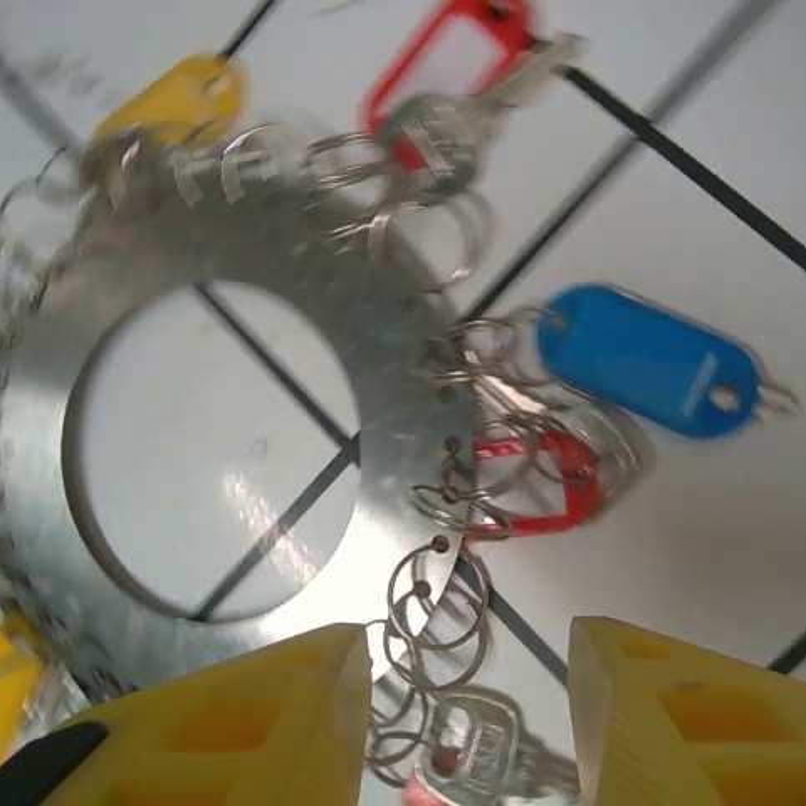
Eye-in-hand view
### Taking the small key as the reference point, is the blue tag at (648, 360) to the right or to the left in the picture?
right

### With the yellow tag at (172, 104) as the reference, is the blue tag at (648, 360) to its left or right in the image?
right

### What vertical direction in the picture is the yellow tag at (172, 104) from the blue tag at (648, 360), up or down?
up

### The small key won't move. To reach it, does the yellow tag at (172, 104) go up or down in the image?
down

